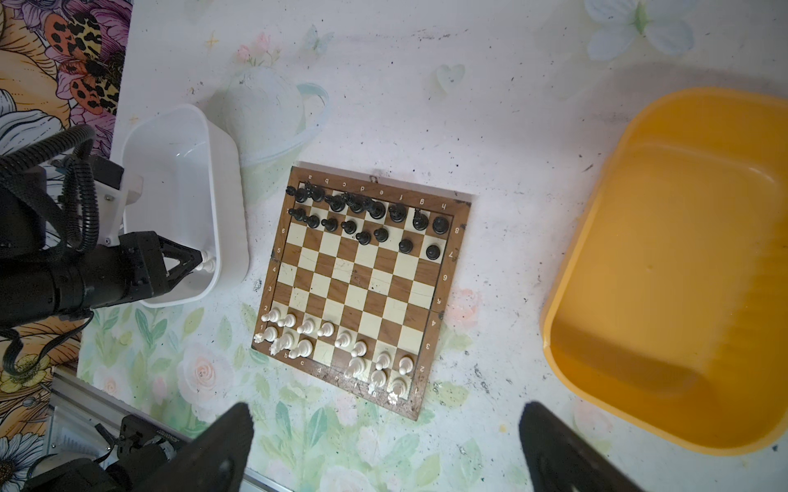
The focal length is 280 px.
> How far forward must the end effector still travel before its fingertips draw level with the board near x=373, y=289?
approx. 0.220 metres
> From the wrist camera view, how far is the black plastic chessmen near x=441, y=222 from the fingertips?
approx. 0.239 metres
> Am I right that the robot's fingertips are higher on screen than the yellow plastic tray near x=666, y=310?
no
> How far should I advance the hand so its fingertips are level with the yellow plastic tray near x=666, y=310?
approx. 0.149 metres
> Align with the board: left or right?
left
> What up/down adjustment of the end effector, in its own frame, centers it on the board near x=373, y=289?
0.093 metres down
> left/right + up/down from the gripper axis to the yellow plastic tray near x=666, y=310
0.268 metres to the right, 0.070 metres down
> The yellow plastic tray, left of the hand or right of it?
right
